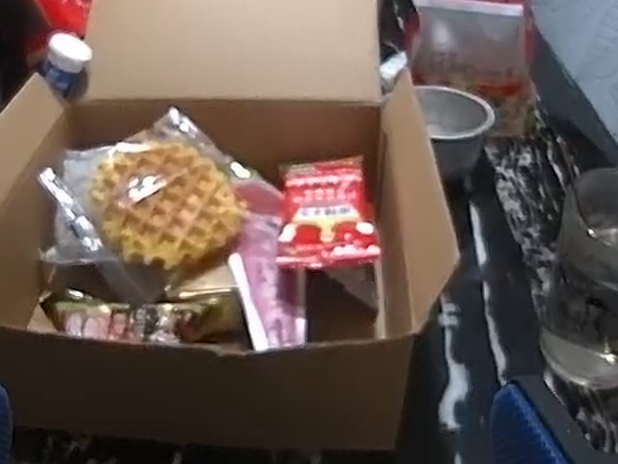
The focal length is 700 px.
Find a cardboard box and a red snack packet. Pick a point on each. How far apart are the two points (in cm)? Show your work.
Cardboard box: pixel (231, 10), depth ≈ 53.9 cm
Red snack packet: pixel (326, 232), depth ≈ 41.7 cm
Gap in the image plane ≈ 17.5 cm
Depth gap = 53.9 − 41.7 = 12.2 cm
Distance = √(gap in the image plane² + depth gap²) = √(17.5² + 12.2²) = 21.3 cm
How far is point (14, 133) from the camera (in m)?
0.45
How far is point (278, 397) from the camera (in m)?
0.33
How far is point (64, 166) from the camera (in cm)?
50.2
